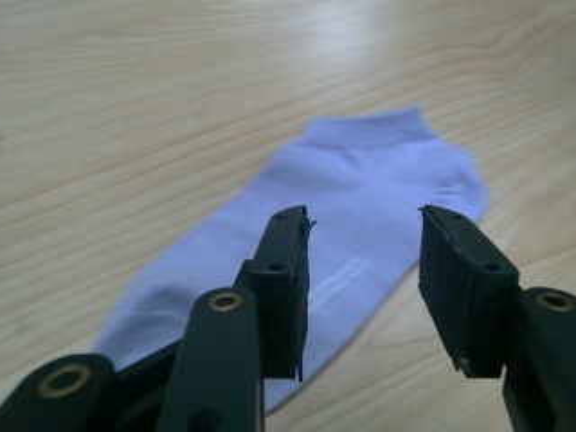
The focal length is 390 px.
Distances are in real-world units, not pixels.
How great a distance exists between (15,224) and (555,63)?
312mm

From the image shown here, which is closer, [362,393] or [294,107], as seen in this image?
[362,393]

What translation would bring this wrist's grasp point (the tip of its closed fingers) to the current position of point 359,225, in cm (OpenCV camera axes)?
(1.2, -0.3, 6.1)

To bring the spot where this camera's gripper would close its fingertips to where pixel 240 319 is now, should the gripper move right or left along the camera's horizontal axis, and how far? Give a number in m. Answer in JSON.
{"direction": "left", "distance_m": 0.028}

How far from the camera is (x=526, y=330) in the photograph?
62 millimetres

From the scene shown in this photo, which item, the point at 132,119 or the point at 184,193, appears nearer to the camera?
the point at 184,193

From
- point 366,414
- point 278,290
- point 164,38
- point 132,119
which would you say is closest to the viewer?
point 278,290

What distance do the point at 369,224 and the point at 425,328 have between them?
0.05m

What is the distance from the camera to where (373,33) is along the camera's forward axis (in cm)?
25.0

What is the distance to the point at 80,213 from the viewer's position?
0.604 ft

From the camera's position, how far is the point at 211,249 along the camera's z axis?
0.560 feet

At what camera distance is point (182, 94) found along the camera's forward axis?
221mm

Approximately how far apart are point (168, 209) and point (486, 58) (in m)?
0.21

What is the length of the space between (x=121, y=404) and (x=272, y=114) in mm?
173

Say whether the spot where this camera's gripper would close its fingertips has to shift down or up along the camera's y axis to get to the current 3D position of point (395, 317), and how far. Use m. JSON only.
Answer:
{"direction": "down", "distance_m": 0.034}

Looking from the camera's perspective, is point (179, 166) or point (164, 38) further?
point (164, 38)

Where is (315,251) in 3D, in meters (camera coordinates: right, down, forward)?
(0.012, 0.015, 0.170)

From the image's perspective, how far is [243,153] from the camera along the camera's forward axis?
20.0 centimetres

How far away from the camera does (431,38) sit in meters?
0.25

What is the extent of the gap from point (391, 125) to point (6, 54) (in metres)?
0.22

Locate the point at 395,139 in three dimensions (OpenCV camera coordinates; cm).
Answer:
(5.4, -3.9, 19.3)

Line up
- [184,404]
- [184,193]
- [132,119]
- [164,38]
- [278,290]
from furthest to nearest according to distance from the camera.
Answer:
[164,38] > [132,119] > [184,193] > [278,290] > [184,404]

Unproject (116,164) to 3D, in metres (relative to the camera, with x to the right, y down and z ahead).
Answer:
(-0.083, -0.025, 0.197)

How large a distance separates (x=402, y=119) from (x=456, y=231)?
0.12 metres

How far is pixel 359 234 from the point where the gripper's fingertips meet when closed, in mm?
61

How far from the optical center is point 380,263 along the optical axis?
0.541ft

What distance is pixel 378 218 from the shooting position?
0.17m
